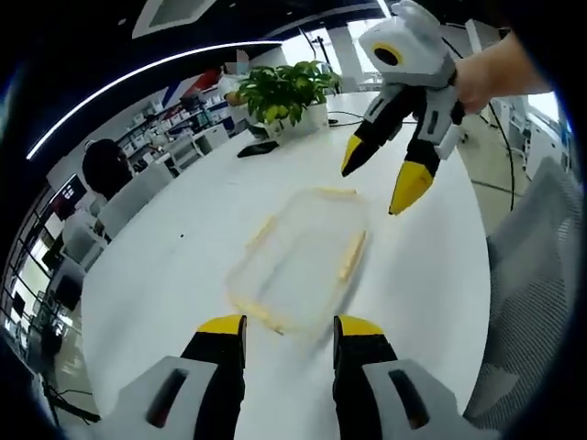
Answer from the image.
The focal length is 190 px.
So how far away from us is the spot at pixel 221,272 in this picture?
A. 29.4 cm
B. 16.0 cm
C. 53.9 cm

A. 29.4 cm

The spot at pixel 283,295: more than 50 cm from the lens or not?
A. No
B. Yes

A. No

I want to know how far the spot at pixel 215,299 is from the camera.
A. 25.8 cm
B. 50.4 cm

A. 25.8 cm

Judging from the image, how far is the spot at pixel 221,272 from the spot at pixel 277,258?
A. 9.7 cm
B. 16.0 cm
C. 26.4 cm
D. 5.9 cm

A. 9.7 cm

